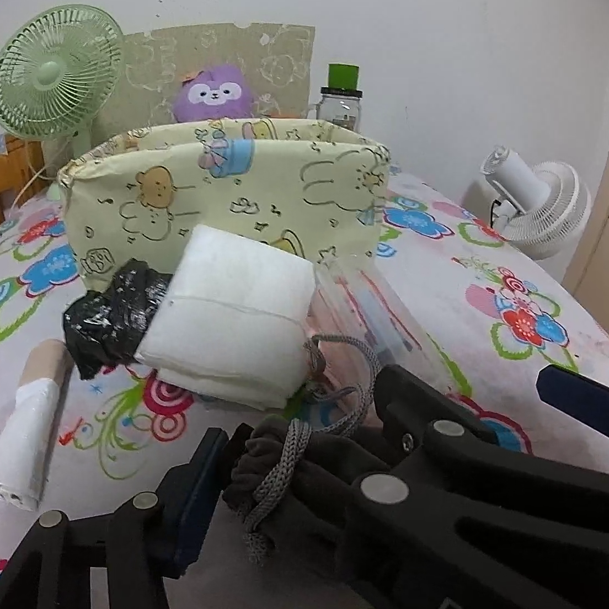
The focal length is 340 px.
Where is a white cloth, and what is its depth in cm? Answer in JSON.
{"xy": [224, 334], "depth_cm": 14.1}
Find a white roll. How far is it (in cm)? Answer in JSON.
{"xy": [22, 434], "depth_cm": 11.1}
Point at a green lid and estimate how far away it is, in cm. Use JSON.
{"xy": [341, 75], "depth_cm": 42.3}
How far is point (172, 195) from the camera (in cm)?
15.9
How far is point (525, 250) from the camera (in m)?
0.64
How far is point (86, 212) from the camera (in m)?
0.15
